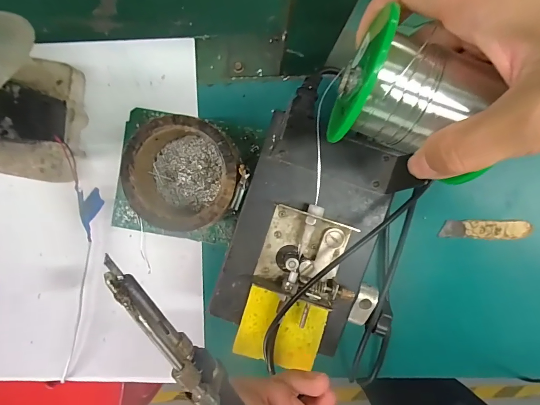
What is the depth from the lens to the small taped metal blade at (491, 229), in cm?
32.4
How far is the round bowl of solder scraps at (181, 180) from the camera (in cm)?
30.1
